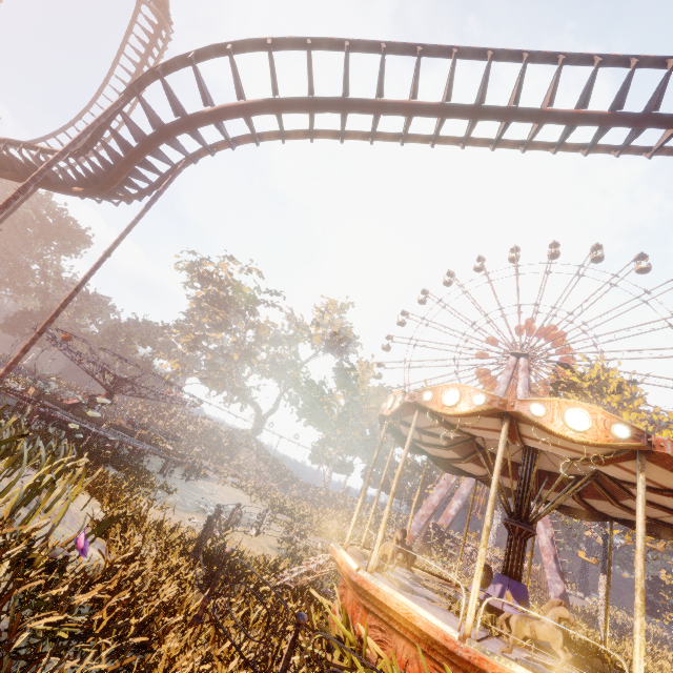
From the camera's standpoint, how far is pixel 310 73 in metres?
8.43

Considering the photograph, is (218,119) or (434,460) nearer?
(218,119)

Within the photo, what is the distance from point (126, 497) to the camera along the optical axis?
9352 mm

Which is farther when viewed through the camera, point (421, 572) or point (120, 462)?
point (120, 462)

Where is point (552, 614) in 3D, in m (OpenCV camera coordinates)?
(3.30, 4.25, 5.14)

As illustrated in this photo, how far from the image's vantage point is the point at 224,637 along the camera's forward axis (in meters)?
5.54

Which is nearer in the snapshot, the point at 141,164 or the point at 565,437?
the point at 565,437

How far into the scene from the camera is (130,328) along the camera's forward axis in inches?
2729

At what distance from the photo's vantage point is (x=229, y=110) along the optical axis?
336 inches

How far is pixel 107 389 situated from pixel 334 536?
15927 millimetres

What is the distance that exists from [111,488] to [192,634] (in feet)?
21.0

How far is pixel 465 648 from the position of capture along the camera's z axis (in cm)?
444

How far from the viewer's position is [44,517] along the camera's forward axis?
4.12 metres

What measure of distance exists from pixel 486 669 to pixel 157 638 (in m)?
4.43

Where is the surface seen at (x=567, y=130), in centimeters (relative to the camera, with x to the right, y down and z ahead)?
(649, -578, 947)

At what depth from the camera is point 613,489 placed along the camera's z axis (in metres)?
7.95

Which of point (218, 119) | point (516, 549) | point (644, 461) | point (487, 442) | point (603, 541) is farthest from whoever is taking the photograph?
point (603, 541)

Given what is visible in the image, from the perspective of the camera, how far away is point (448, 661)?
15.4ft

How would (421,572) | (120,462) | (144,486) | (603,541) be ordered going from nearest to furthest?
(421,572) < (144,486) < (120,462) < (603,541)

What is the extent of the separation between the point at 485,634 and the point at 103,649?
6207 millimetres

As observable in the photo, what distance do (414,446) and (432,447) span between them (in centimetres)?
161

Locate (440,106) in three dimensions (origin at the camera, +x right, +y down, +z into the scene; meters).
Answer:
(2.72, -6.03, 8.83)

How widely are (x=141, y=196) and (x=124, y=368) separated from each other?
213ft
